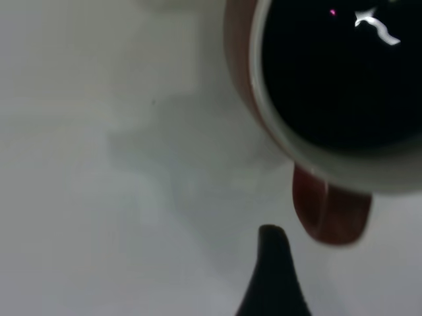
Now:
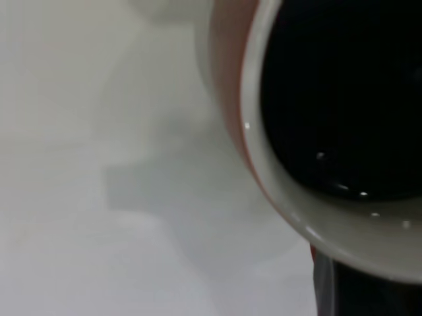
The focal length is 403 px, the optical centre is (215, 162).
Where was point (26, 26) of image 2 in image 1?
out of view
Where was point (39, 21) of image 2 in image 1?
out of view
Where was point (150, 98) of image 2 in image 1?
out of view
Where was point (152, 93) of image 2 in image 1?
out of view
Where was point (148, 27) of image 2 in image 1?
out of view
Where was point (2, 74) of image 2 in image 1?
out of view
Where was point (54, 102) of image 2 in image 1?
out of view
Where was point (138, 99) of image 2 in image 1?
out of view
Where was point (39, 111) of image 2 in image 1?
out of view
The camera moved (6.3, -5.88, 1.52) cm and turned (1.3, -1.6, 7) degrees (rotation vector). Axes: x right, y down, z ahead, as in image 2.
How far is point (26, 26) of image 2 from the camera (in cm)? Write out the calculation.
In image 1: out of view, so can't triangulate
Estimated depth ≈ 15.8 cm
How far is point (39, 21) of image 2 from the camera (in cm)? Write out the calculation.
In image 1: out of view, so can't triangulate
Estimated depth ≈ 15.7 cm
